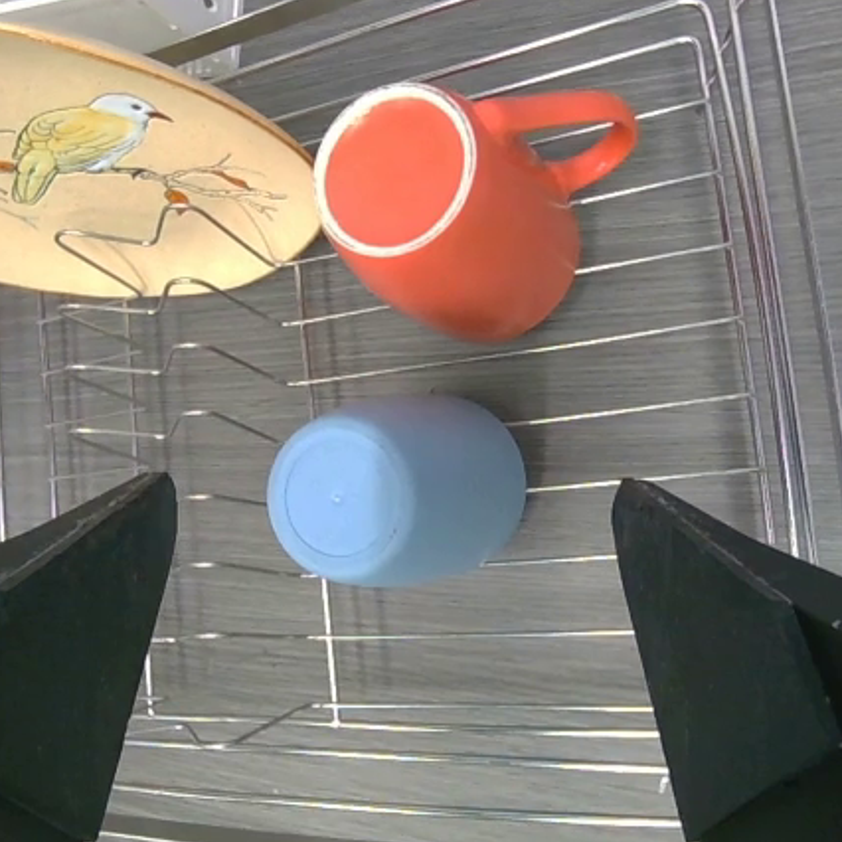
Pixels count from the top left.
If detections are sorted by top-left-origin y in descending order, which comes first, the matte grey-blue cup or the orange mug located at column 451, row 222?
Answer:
the matte grey-blue cup
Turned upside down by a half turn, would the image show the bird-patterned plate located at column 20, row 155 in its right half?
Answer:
yes
